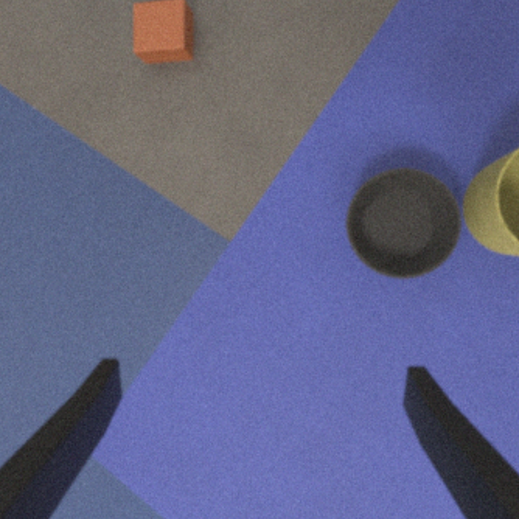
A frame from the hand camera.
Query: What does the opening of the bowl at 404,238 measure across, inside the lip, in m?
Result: 0.078
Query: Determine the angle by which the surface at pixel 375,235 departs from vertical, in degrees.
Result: 89
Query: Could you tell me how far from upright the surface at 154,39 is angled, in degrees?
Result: 90
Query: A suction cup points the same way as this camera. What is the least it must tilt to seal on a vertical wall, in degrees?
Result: 81
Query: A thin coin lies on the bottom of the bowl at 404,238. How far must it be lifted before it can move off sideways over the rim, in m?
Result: 0.029
